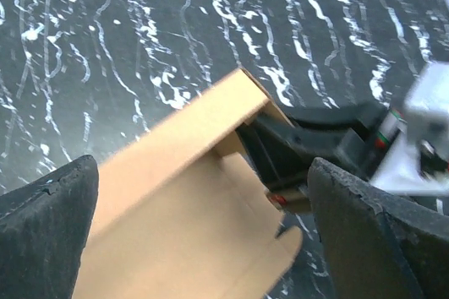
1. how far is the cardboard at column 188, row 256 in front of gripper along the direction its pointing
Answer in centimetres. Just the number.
3.7
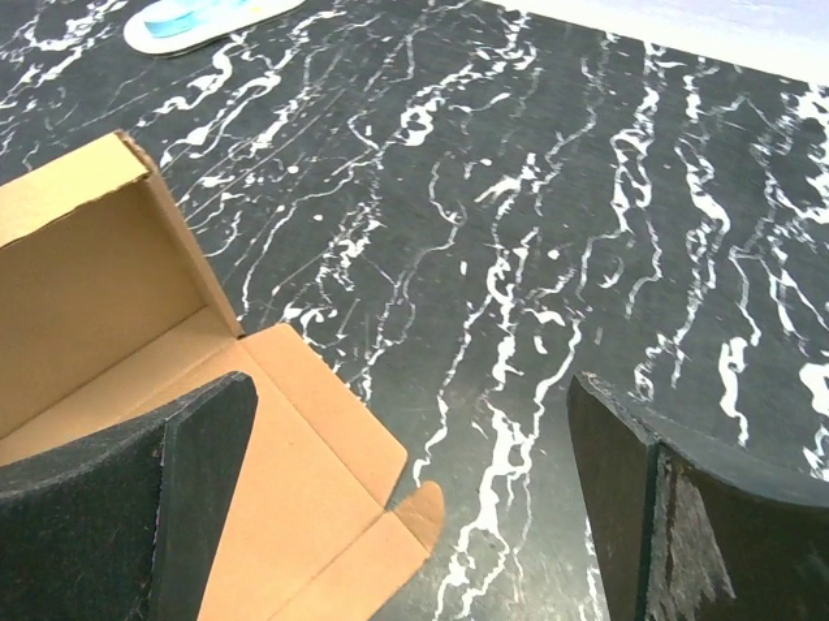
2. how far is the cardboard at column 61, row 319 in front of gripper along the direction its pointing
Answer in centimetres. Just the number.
8.2
